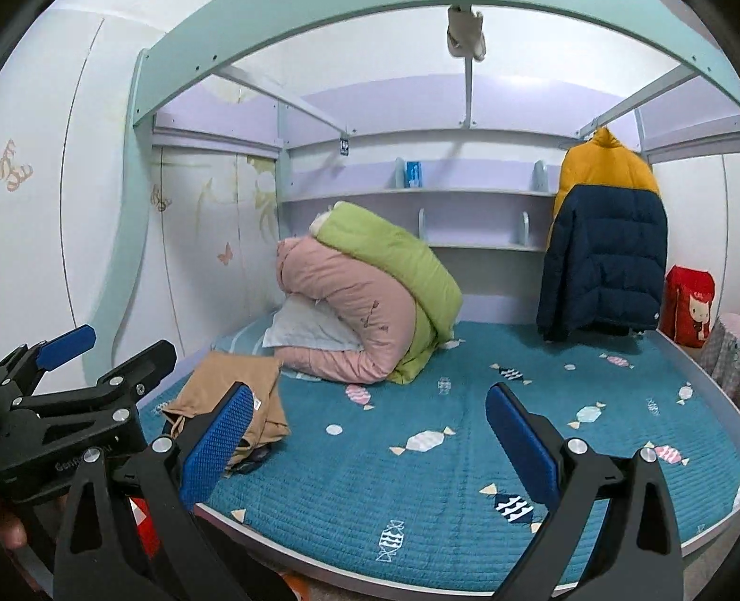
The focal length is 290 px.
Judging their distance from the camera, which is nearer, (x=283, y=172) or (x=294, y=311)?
(x=294, y=311)

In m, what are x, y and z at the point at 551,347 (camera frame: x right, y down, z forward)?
(0.767, 0.194, 1.042)

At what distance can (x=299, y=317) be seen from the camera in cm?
98.6

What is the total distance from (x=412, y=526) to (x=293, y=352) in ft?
2.23

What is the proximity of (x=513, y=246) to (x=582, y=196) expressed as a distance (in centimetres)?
38.0

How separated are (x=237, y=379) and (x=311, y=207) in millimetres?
1077

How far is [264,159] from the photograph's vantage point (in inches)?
50.47

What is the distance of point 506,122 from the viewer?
40.62 inches

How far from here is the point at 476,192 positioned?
1176 millimetres

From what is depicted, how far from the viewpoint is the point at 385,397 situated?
858 millimetres

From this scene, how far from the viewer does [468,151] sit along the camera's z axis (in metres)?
1.17

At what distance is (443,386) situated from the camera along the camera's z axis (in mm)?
890

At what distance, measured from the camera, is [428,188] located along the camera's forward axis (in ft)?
3.73

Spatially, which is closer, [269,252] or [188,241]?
[188,241]

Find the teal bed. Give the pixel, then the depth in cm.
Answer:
[415,469], 57.7 cm

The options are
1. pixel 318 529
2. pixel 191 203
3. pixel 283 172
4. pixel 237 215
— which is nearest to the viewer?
pixel 318 529

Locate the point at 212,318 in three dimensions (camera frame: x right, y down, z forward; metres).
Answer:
(-0.648, 0.074, 1.069)

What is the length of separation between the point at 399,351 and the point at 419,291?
20.9 centimetres
